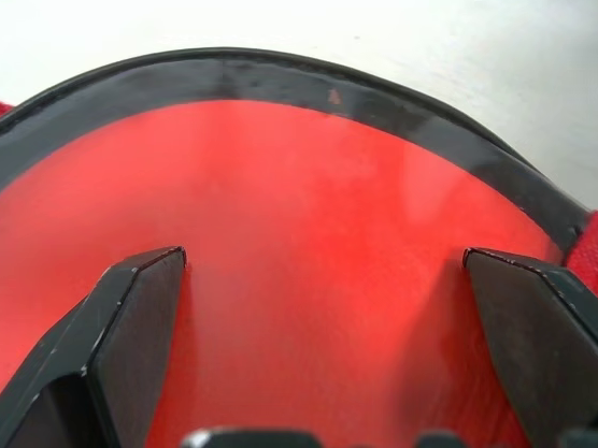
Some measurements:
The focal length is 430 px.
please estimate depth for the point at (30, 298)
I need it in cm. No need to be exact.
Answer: 10cm
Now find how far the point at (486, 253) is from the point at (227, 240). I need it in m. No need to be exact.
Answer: 0.06m
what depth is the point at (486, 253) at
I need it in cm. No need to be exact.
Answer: 10cm
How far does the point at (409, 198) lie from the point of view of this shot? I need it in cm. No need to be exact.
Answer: 12cm
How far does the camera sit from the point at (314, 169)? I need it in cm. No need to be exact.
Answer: 12cm
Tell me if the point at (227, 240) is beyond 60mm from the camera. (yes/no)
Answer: yes
